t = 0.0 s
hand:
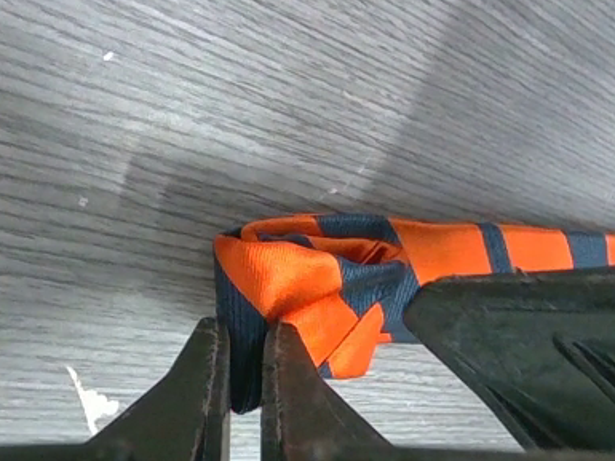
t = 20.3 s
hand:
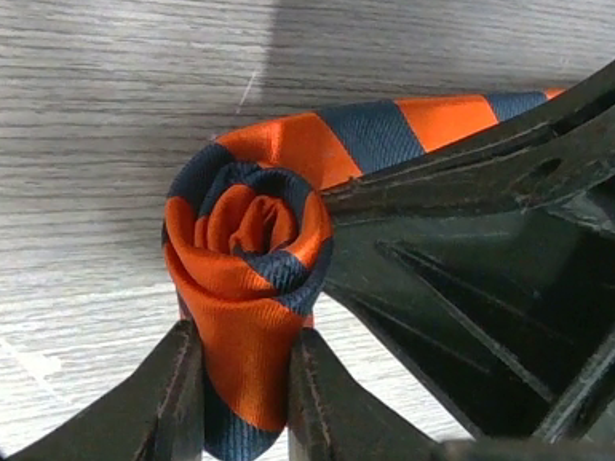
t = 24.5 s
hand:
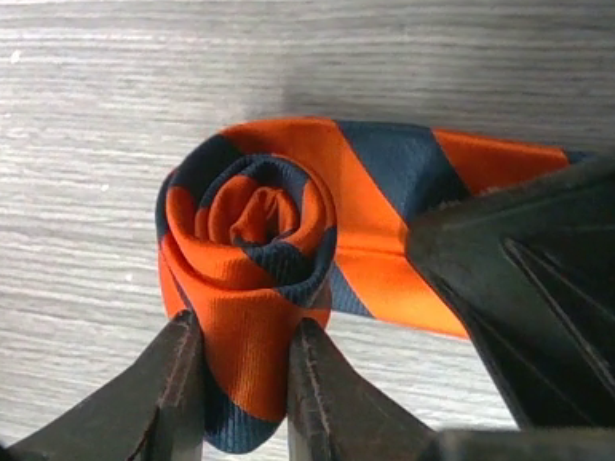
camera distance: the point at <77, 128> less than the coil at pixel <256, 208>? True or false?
false
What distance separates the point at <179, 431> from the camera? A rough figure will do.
about 10 cm
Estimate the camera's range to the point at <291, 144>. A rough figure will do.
about 17 cm
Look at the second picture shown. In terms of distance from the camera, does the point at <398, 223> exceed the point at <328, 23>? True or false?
false
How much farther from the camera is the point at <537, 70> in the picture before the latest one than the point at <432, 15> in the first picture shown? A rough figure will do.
5 cm
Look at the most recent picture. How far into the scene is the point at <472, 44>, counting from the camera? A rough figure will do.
about 17 cm
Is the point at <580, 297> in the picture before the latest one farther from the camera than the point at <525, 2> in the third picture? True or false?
false
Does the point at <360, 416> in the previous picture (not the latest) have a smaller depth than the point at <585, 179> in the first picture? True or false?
true
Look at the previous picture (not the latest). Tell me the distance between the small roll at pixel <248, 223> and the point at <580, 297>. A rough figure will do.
about 6 cm
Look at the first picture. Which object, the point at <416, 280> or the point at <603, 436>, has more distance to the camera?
the point at <416, 280>
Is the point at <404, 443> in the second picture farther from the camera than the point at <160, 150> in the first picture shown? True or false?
false
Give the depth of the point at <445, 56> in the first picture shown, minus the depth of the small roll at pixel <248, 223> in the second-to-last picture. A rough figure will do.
5 cm
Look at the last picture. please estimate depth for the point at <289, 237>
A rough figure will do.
about 13 cm
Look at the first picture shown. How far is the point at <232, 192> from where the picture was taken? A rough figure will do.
about 16 cm
